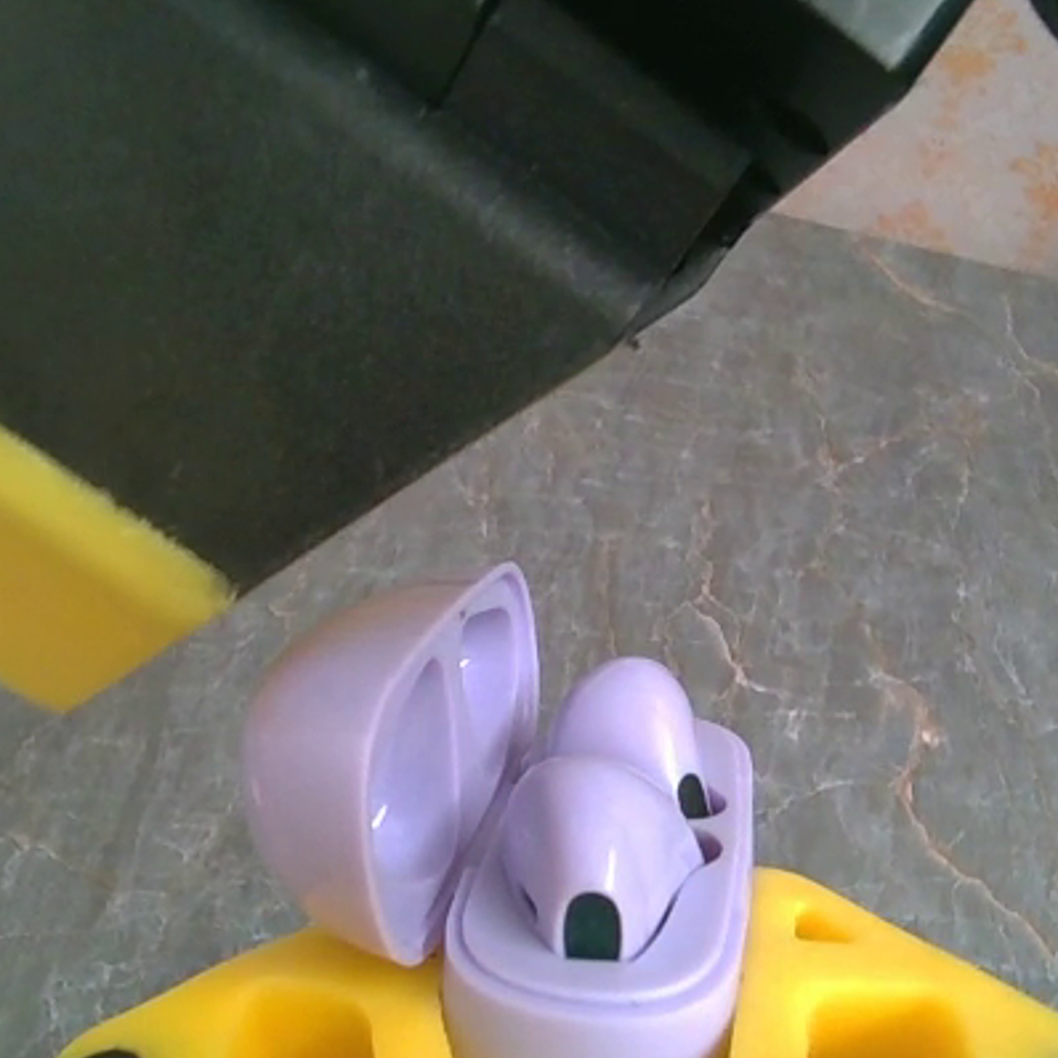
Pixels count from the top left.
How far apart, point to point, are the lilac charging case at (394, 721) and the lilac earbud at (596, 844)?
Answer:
Straight line: 16 millimetres.
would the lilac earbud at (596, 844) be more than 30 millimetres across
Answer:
No
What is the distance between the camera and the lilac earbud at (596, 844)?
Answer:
About 68 millimetres from the camera.
